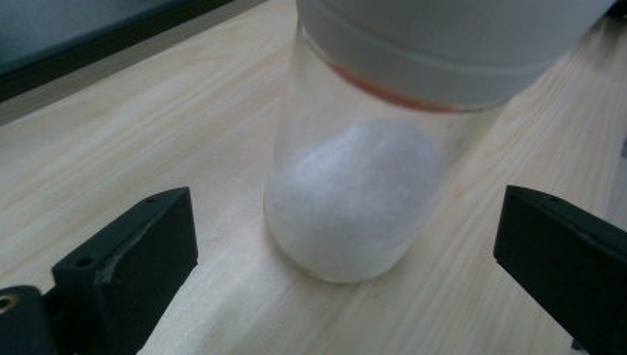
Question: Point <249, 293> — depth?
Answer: 11.8 centimetres from the camera.

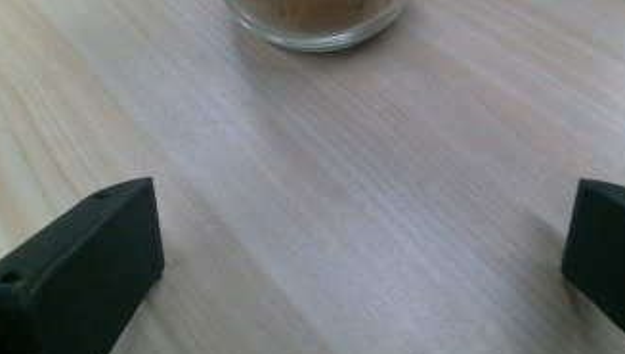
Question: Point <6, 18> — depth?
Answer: 11.5 centimetres from the camera.

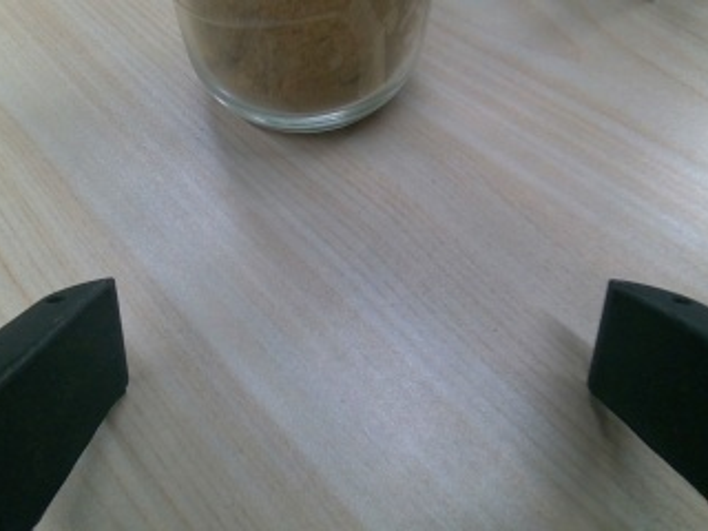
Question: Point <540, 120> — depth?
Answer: 11.3 centimetres from the camera.

